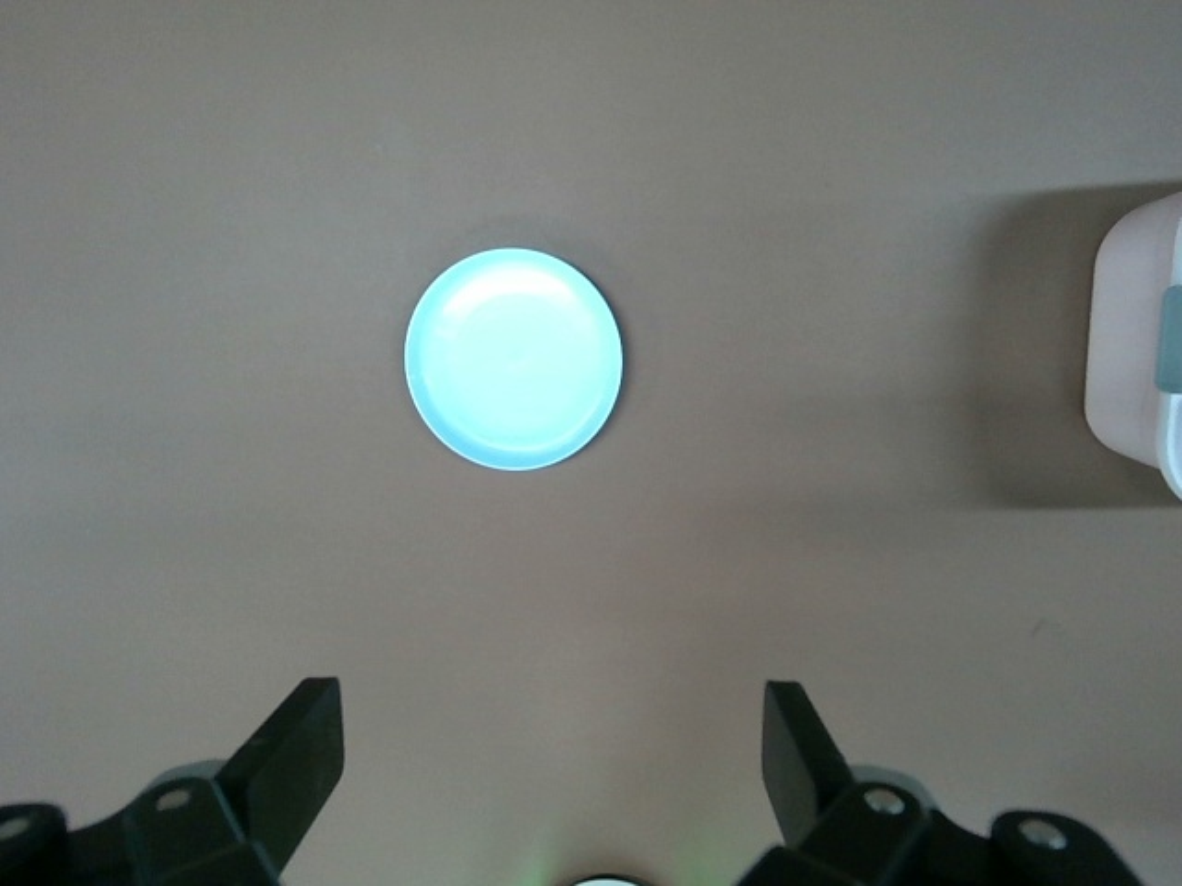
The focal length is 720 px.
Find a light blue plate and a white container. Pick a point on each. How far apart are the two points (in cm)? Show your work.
Light blue plate: at (514, 360), depth ≈ 61.5 cm
White container: at (1127, 314), depth ≈ 50.2 cm
Offset in the image plane ≈ 44.7 cm
Depth offset = 61.5 − 50.2 = 11.3 cm
Distance = √(offset in the image plane² + depth offset²) = √(44.7² + 11.3²) = 46.1 cm
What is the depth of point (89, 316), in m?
0.649
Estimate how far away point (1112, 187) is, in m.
0.551
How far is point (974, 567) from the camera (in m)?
0.615
